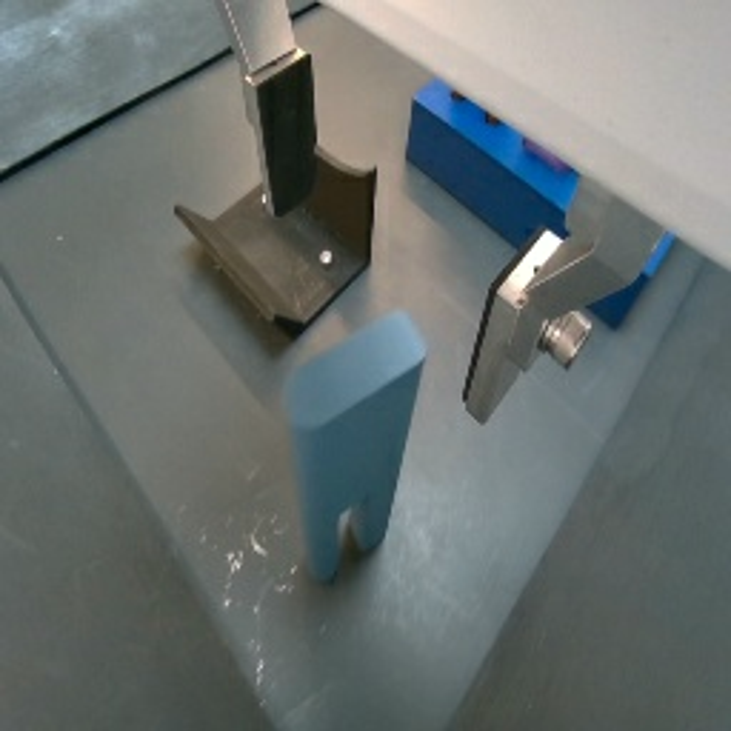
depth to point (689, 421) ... 0.282 meters
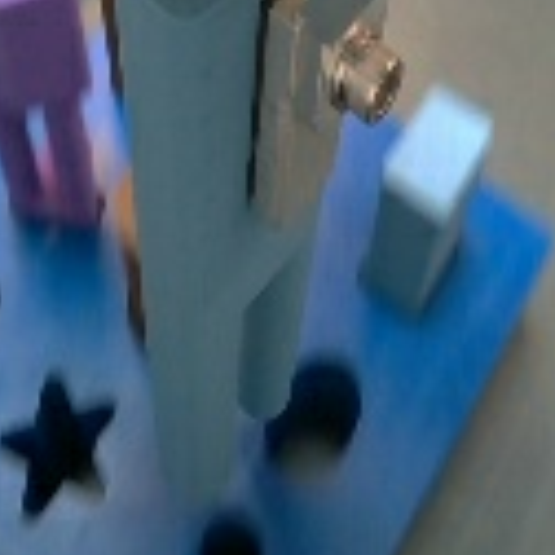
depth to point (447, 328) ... 0.288 meters
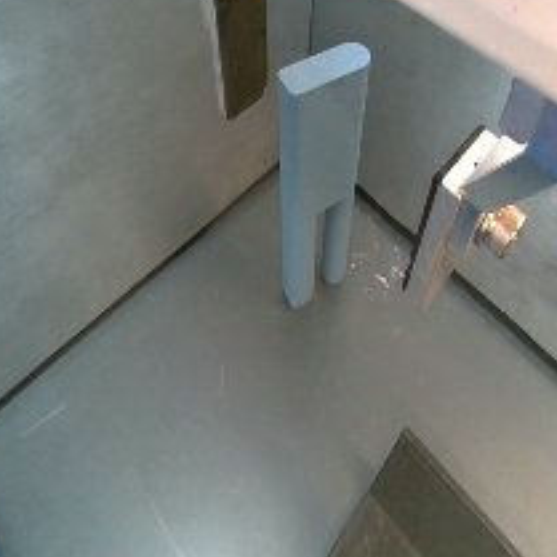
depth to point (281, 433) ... 0.288 meters
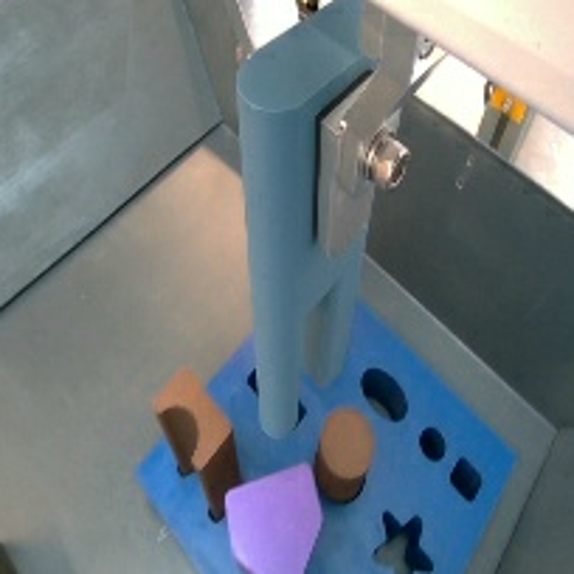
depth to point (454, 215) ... 0.430 meters
